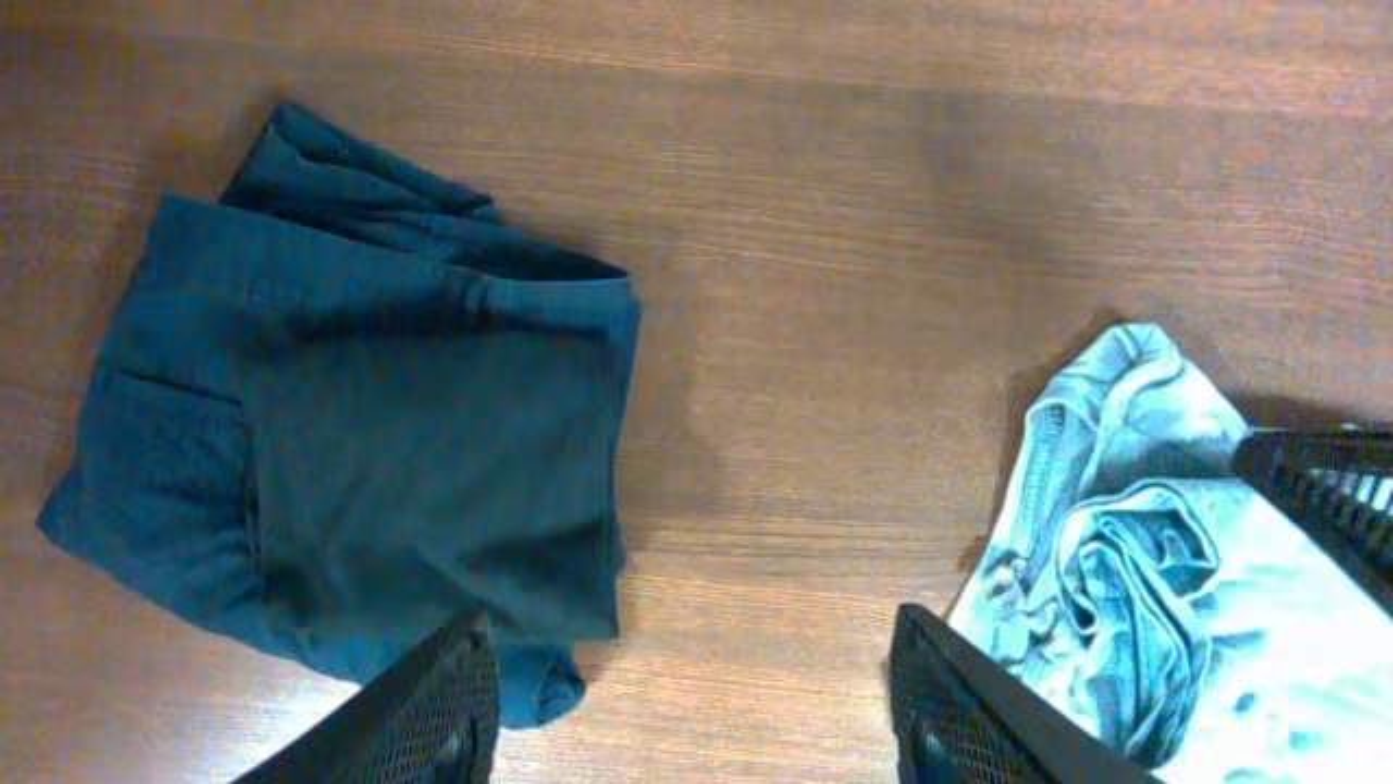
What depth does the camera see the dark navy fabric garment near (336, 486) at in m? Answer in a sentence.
From the viewpoint of this photo, the dark navy fabric garment near (336, 486) is 0.316 metres away.
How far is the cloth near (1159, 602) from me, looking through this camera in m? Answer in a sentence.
The z-distance from the camera to the cloth near (1159, 602) is 0.370 metres.
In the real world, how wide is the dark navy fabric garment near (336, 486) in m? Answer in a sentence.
The width of the dark navy fabric garment near (336, 486) is 0.272 metres.
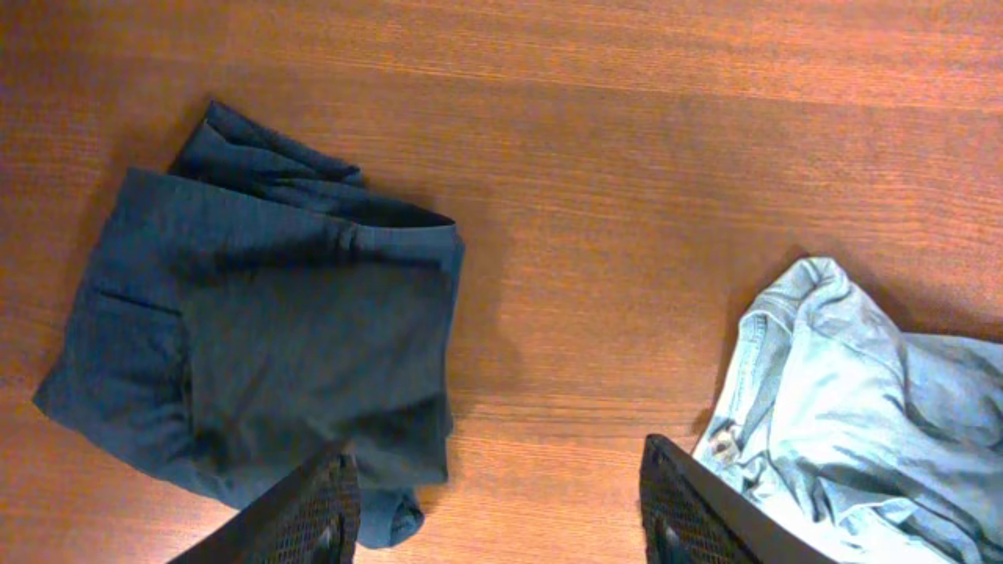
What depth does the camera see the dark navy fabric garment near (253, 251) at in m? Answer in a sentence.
From the viewpoint of this photo, the dark navy fabric garment near (253, 251) is 0.348 metres away.
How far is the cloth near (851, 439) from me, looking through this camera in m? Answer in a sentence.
The z-distance from the camera to the cloth near (851, 439) is 0.374 metres.
